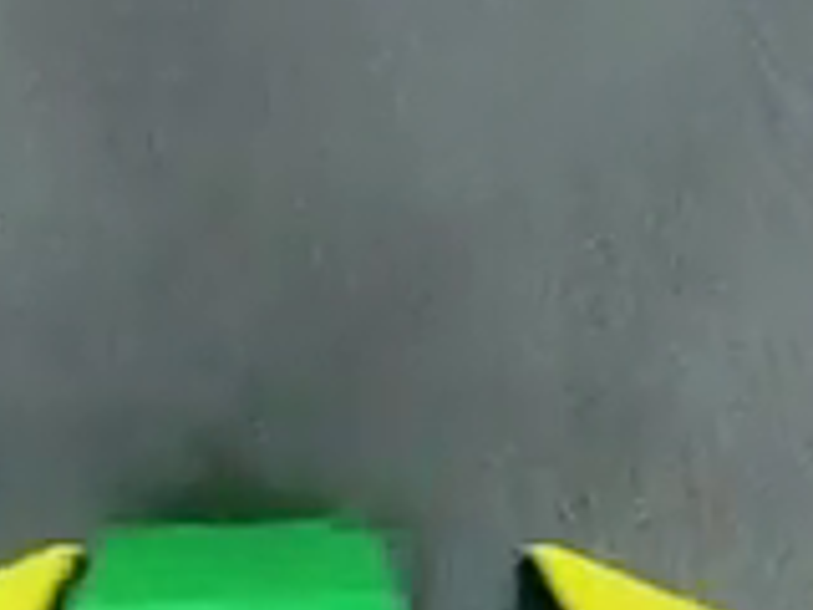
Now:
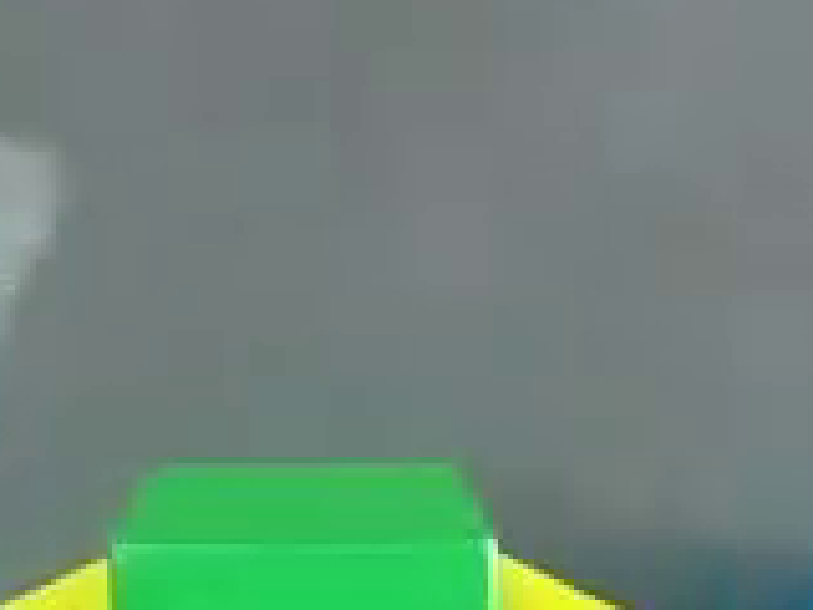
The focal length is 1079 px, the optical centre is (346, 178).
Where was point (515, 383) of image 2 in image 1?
out of view
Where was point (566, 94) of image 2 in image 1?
[486, 298]
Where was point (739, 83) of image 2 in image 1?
[757, 266]
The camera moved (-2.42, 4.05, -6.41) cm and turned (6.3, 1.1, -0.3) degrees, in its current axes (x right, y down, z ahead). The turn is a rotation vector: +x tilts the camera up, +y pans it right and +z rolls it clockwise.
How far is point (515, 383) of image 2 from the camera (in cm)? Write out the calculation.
Same point in image 1: out of view, so can't triangulate
Estimated depth ≈ 17.1 cm
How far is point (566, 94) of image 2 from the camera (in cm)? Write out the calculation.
Same point in image 1: (486, 298)
Lens distortion: small
Corrected for the turn = (486, 298) rotated by (-6.3, -1.1, 0.3) degrees = (466, 420)
Parallax in y = 420 - 94 = 326 px
Pixels from centre = 420 - 178 = 242 px
Depth = (focal length × move down - pixels from centre × move ahead) / parallax = (1079 × 4.05 - 242 × (-6.41)) / 326 = (4369.95 - (-1551.22)) / 326 = 5921.17 / 326 = 18.2 cm
